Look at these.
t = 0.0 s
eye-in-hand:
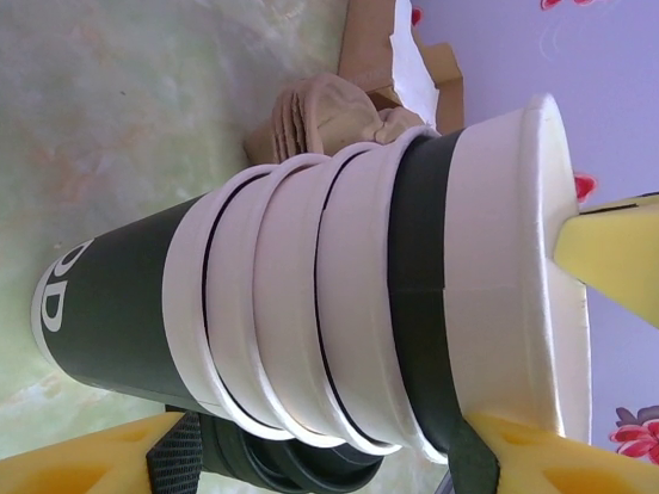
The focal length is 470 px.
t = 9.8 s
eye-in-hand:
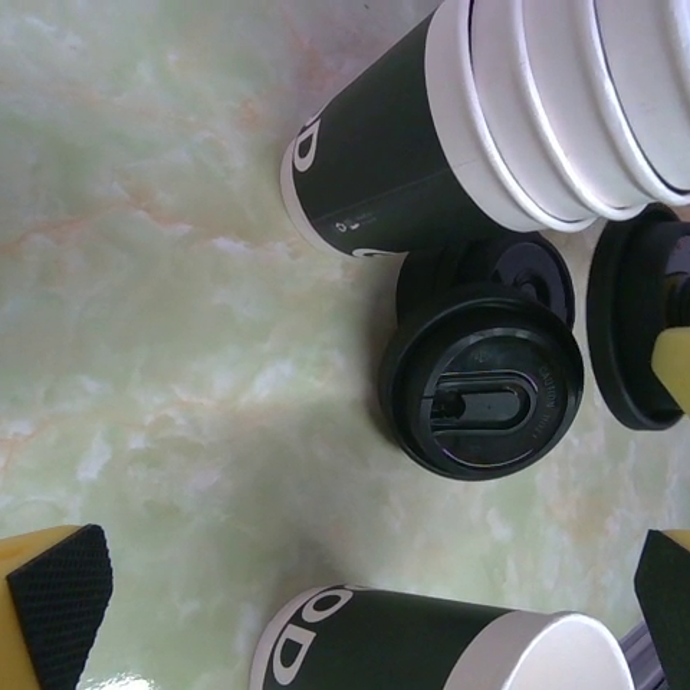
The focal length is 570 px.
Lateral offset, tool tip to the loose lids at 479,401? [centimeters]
right: 4.4

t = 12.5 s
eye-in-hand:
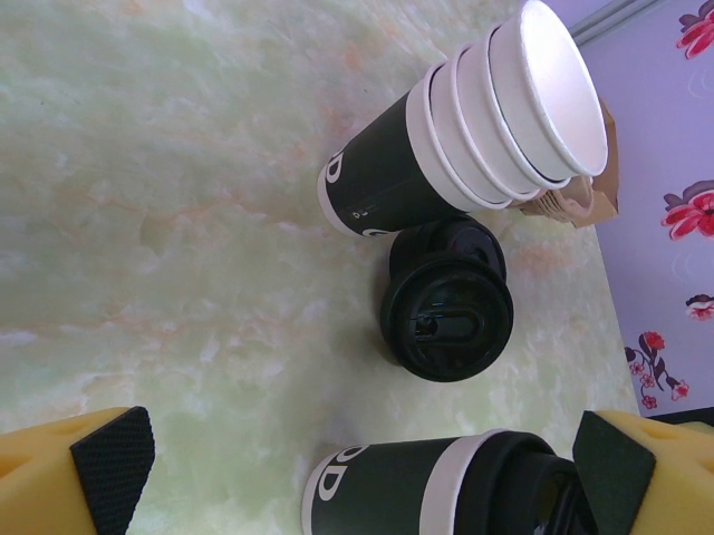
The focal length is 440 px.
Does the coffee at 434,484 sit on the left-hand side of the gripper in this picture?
No

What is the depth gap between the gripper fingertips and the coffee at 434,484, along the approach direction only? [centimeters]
4.5

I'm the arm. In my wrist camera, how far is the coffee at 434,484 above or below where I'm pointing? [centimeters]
down: 9.3

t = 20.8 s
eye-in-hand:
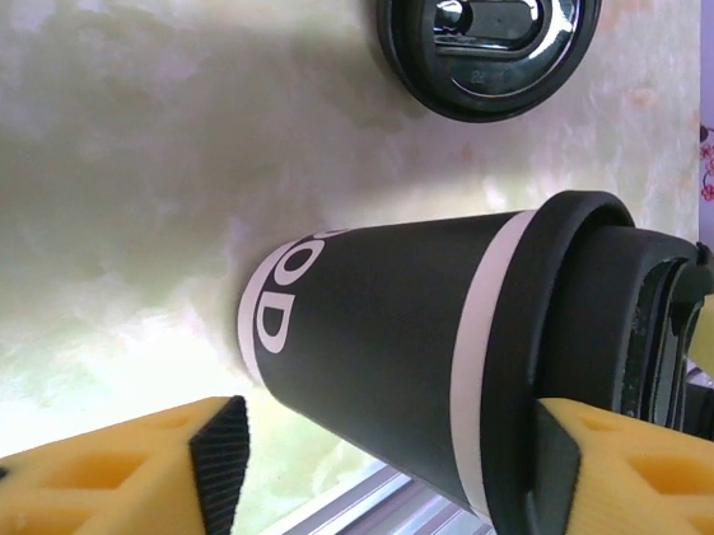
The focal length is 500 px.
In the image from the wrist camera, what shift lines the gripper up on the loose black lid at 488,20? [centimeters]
right: 3.7; up: 5.2

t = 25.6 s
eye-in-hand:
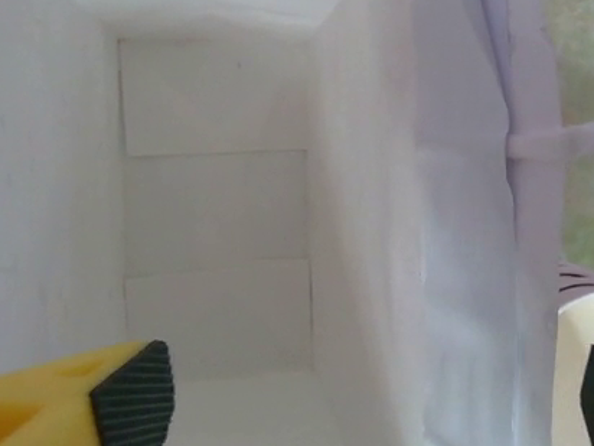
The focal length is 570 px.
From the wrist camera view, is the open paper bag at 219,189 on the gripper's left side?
Yes

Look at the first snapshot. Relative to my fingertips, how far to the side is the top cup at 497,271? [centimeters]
right: 3.0

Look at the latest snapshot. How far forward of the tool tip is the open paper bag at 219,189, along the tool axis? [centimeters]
22.4

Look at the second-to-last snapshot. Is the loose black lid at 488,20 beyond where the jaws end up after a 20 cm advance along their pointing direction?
No

